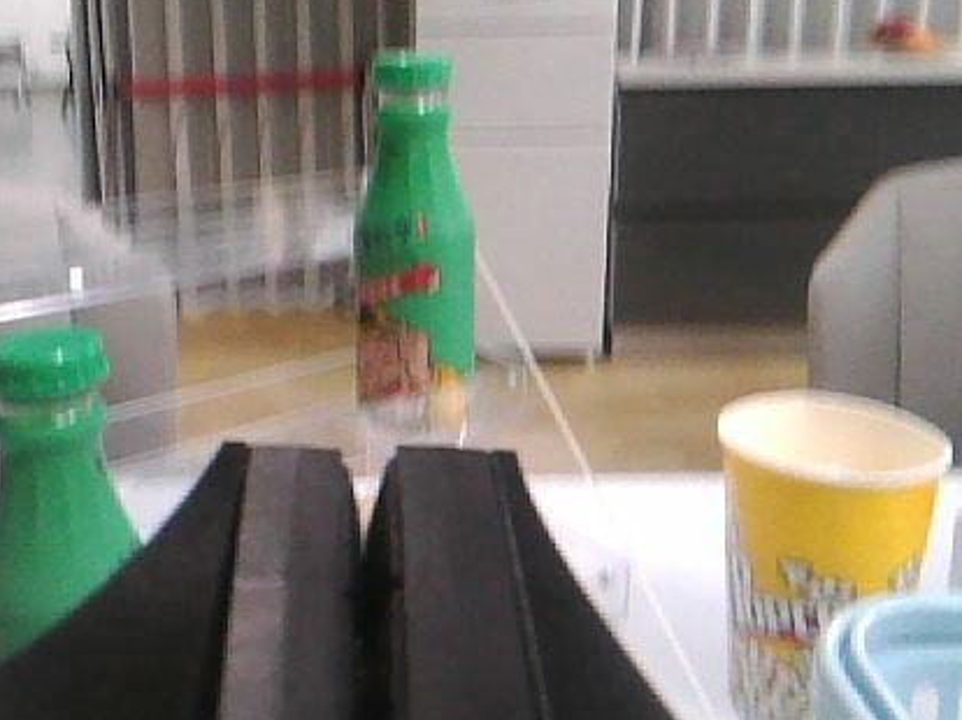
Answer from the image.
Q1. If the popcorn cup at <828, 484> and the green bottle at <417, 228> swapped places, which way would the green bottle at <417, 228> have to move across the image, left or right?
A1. right

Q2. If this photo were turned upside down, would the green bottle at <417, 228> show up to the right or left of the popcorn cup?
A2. right

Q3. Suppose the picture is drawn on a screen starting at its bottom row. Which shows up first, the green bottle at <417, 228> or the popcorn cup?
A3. the popcorn cup

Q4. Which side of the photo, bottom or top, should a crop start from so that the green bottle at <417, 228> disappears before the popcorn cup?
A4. top

